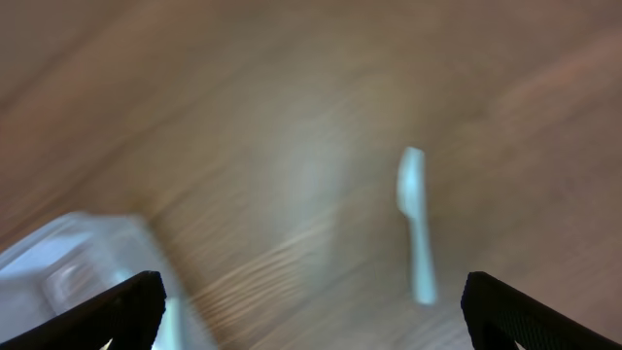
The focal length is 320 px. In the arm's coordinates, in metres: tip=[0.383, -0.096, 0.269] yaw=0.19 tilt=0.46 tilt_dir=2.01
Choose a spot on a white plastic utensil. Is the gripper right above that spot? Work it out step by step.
White plastic utensil: at (411, 173)
Going straight down, the gripper lands at: (338, 207)
Error right in the picture ≈ 0.083 m
Error up in the picture ≈ 0.041 m
Picture right, in the arm's axes = (cos(yaw), sin(yaw)) = (cos(0.19), sin(0.19)) = (0.982, 0.189)
Picture up, in the arm's axes = (-sin(yaw), cos(yaw)) = (-0.189, 0.982)
Move = error right × picture right + error up × picture up = 0.083 × (0.982, 0.189) + 0.041 × (-0.189, 0.982) = (0.074, 0.056) m
Goal = tip + move = (0.383, -0.096) + (0.074, 0.056) = (0.457, -0.040) m
Distance to move = √(0.074² + 0.056²) = 0.093 m
Lined up (within 0.02 m)? 0.093 ≥ 0.02, so no
